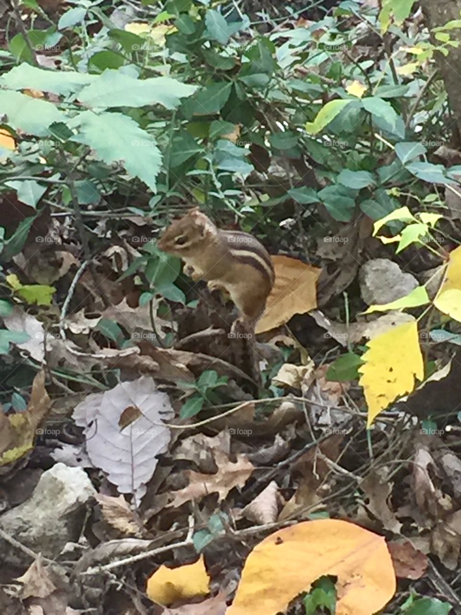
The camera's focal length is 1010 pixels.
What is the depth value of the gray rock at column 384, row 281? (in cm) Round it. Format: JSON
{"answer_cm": 104}
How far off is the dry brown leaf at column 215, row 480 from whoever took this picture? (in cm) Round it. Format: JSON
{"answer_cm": 87}
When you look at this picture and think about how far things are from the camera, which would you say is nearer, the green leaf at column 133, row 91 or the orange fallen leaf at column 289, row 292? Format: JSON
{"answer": "green leaf"}
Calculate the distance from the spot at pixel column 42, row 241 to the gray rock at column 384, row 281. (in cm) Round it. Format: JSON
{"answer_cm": 39}
